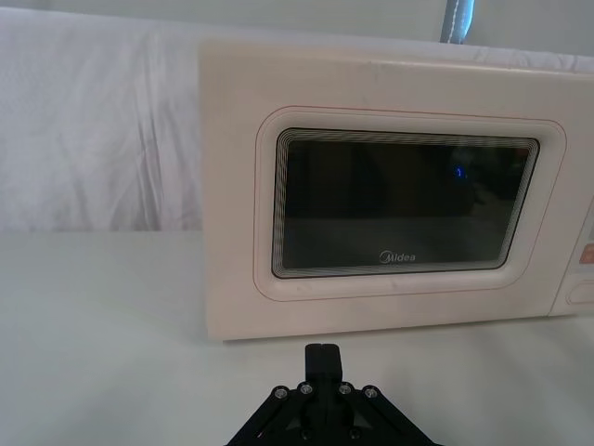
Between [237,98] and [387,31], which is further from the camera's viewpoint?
[387,31]

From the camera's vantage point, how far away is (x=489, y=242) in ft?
1.15

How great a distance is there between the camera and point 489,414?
11.38 inches

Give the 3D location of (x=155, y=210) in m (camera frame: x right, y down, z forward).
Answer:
(-0.246, -0.022, 0.625)

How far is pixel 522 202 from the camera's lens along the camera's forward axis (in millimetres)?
338

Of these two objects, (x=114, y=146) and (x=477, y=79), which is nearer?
(x=477, y=79)

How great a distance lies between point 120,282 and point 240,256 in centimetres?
22.5

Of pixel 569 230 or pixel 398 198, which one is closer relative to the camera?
pixel 398 198

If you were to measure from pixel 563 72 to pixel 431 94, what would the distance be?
11.8 cm

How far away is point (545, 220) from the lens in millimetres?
341

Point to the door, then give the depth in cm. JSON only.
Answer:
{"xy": [407, 203], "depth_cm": 31.5}

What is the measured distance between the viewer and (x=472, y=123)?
11.33 inches

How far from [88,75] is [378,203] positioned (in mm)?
488

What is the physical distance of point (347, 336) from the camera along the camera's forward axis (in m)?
0.36

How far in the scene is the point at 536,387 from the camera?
315 mm

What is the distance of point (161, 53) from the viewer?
0.55 m

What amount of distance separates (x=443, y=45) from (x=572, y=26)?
1.606 ft

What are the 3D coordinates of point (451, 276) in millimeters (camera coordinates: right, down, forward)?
(145, 51, 351)
